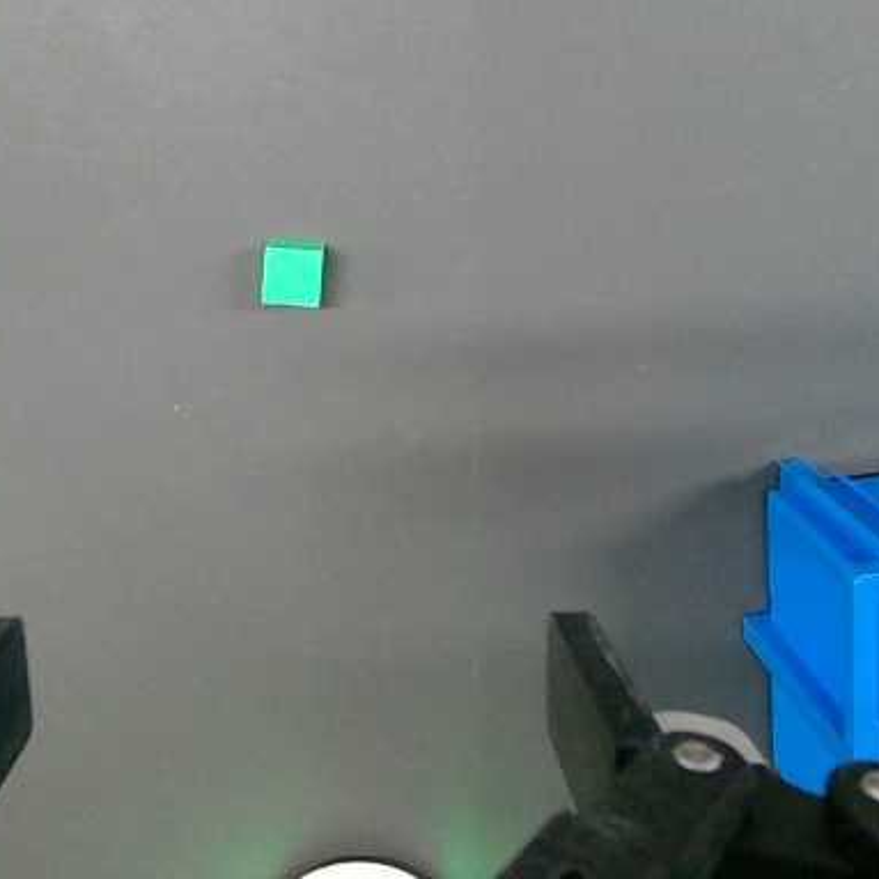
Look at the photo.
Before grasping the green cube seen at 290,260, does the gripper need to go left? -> yes
